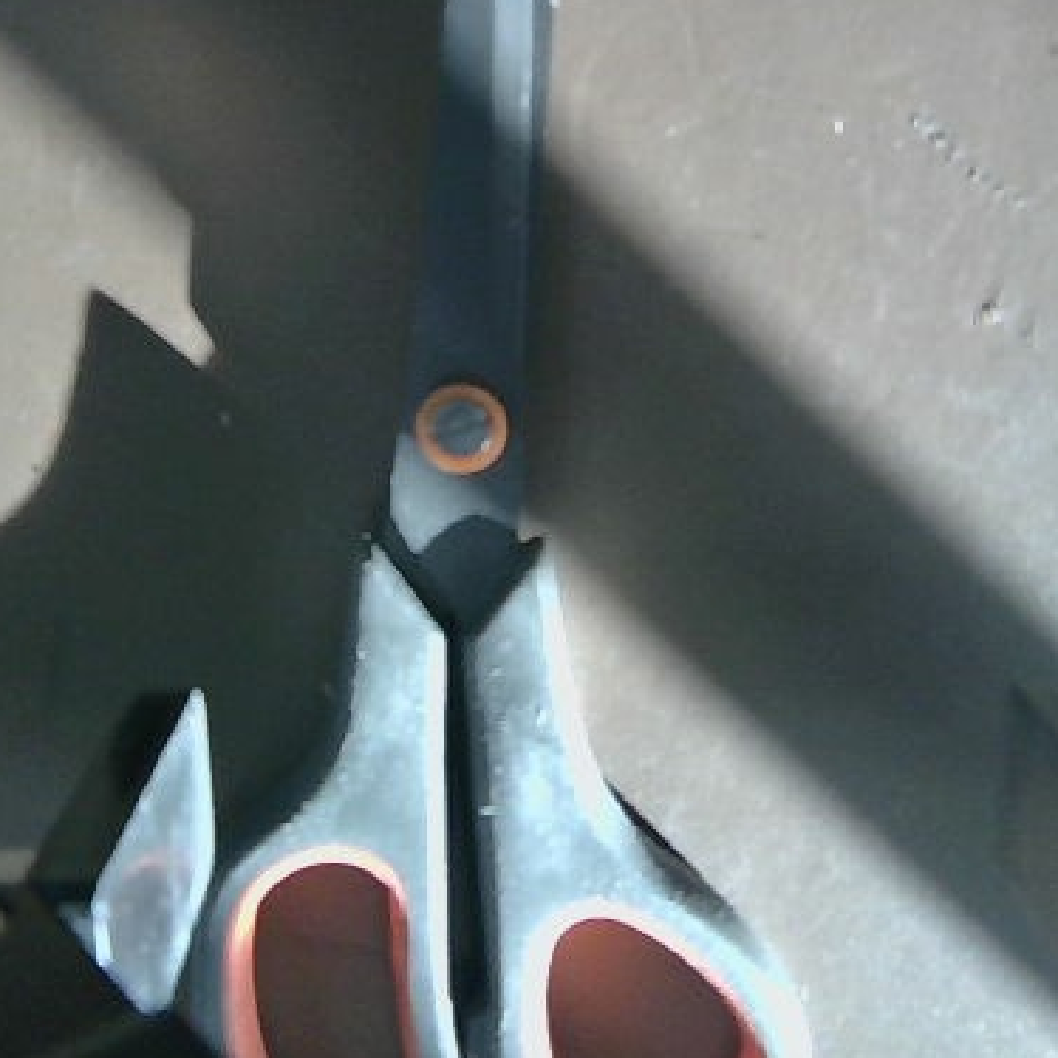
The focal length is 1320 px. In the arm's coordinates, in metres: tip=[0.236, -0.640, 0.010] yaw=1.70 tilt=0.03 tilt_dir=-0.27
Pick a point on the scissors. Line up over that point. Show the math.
Scissors: at (462, 903)
Spot straight below the gripper: (599, 681)
Error right in the image ≈ -0.017 m
Error up in the image ≈ -0.026 m
Image right, in the arm's axes = (cos(yaw), sin(yaw)) = (cos(1.70), sin(1.70)) = (-0.129, 0.992)
Image up, in the arm's axes = (-sin(yaw), cos(yaw)) = (-0.992, -0.129)
Move = error right × image right + error up × image up = -0.017 × (-0.129, 0.992) + (-0.026) × (-0.992, -0.129) = (0.028, -0.014) m
Goal = tip + move = (0.236, -0.640) + (0.028, -0.014) = (0.264, -0.654) m
Length of the move = √(0.028² + (-0.014)²) = 0.031 m
Already lined up (within 0.02 m)? 0.031 ≥ 0.02, so no
